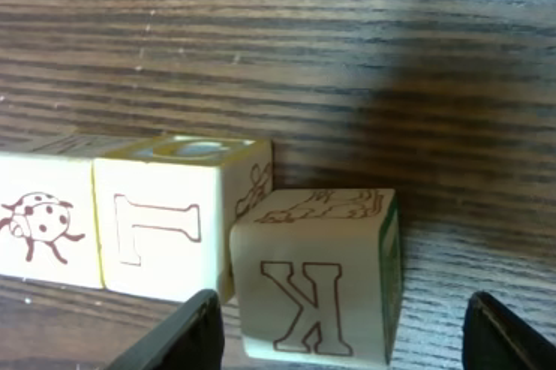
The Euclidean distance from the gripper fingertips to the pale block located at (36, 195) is 2.8 inches.
